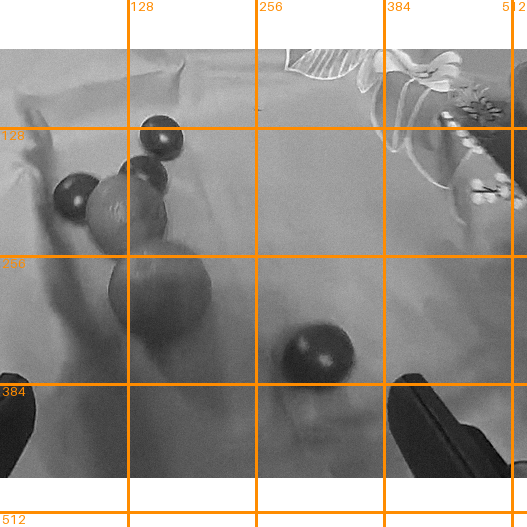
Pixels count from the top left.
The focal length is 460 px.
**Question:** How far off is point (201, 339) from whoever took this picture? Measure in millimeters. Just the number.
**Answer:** 207

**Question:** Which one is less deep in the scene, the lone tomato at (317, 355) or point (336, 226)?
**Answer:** lone tomato at (317, 355)

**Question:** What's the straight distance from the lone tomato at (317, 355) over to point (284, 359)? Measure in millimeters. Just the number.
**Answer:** 15

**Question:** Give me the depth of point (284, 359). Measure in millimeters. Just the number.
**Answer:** 192

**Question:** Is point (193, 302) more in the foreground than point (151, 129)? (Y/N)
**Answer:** Y

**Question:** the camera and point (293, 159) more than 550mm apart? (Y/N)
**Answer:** N

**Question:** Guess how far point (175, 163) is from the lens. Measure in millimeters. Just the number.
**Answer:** 271

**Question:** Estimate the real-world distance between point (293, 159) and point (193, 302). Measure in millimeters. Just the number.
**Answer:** 147

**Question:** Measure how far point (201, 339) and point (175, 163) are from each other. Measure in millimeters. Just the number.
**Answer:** 118

